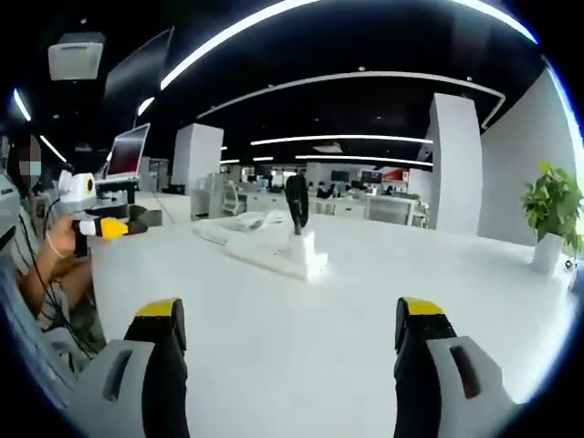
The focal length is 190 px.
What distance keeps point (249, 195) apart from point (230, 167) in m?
2.529

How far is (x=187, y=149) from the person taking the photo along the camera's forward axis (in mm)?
4101

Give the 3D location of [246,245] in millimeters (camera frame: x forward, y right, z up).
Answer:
(396, -91, -56)

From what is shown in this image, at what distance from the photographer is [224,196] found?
12.377 feet

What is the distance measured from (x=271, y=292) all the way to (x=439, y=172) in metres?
2.820

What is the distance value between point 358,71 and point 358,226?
2.482 m

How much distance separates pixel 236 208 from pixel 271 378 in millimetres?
3432

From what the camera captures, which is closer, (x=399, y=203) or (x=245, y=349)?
(x=245, y=349)

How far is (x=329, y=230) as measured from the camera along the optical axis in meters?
0.736

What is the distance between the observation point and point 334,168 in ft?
17.053

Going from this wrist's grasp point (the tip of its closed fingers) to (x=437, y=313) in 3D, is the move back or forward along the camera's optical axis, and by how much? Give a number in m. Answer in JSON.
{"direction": "back", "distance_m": 0.054}

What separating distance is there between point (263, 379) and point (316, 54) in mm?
2973

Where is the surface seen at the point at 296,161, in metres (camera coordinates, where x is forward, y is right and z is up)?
(5.135, 0.157, 1.567)

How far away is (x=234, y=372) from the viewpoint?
120mm

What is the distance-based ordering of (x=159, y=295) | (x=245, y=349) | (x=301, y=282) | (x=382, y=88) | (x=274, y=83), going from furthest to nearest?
(x=274, y=83)
(x=382, y=88)
(x=301, y=282)
(x=159, y=295)
(x=245, y=349)

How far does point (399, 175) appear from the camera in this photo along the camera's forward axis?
4645mm

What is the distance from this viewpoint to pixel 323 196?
3.301m

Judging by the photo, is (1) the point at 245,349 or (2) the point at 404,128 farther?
(2) the point at 404,128

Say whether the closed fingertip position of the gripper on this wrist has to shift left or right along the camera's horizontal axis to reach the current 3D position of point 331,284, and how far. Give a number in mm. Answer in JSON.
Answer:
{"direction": "right", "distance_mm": 57}

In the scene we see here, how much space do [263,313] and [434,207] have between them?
9.588 feet

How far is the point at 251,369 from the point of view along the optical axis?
128 mm

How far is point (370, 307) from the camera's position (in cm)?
23.2

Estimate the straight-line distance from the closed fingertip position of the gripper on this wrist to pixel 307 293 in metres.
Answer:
0.157

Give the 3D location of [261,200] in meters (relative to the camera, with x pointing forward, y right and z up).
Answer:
(3.085, -0.466, 0.290)

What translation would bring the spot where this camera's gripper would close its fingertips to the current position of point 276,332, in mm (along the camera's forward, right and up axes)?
(55, -26, -68)

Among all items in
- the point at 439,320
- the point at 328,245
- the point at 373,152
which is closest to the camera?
the point at 439,320

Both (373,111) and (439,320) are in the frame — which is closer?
(439,320)
